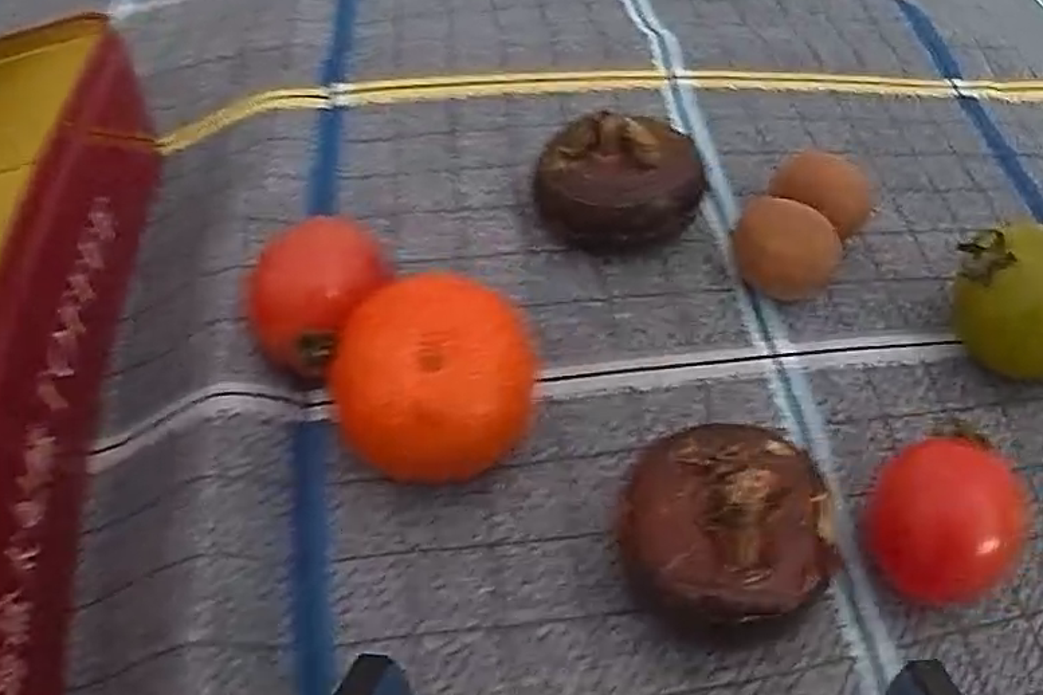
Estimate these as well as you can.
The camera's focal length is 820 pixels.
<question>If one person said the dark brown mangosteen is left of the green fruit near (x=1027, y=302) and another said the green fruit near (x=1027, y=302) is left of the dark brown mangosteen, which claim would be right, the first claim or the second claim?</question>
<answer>the first claim</answer>
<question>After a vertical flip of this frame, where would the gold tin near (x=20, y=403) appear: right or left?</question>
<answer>left</answer>
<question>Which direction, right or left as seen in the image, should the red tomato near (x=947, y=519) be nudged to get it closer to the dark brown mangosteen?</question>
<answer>left</answer>
